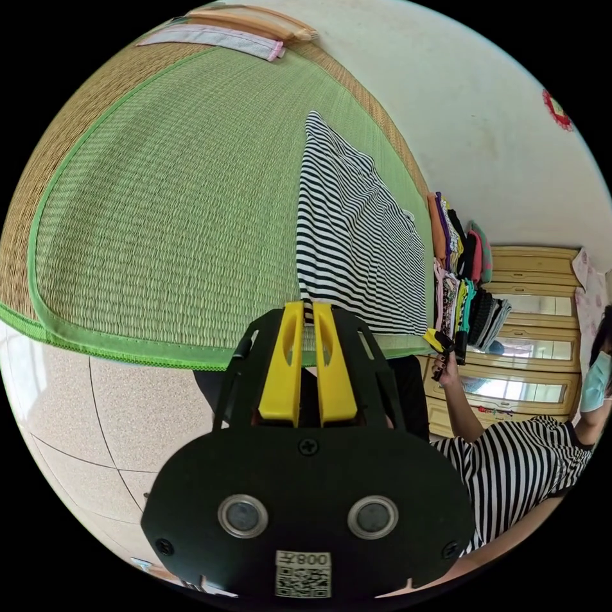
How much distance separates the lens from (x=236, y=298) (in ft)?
0.682

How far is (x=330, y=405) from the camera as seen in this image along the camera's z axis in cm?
6.5

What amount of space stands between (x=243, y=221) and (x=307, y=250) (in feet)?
0.328

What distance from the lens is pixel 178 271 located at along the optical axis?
0.539 ft

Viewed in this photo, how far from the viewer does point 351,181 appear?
1.142 feet

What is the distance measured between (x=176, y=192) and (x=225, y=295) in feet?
0.460

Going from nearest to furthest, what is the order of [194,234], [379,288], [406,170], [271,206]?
[194,234] → [271,206] → [379,288] → [406,170]

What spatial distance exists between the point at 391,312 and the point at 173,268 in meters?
0.495

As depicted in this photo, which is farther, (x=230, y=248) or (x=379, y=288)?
(x=379, y=288)

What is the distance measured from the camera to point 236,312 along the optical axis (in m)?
0.207

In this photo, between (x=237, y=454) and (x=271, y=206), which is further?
(x=271, y=206)

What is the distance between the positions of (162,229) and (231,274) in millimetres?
97

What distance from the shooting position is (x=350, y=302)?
0.328 meters

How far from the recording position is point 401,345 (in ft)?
1.763

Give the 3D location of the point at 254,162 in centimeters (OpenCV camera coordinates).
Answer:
(-7.8, -21.7, 21.7)

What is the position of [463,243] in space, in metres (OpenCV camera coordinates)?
(1.047, -0.425, 0.884)

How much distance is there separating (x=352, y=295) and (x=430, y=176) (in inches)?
57.54

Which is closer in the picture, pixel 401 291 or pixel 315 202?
pixel 315 202

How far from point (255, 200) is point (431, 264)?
3.697 ft

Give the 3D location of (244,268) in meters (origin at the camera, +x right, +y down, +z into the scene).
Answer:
(-0.076, -0.046, 0.216)

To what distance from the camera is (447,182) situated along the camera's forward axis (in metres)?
0.958

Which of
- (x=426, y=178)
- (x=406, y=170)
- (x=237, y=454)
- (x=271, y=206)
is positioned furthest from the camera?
(x=426, y=178)

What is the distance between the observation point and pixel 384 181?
0.495 m
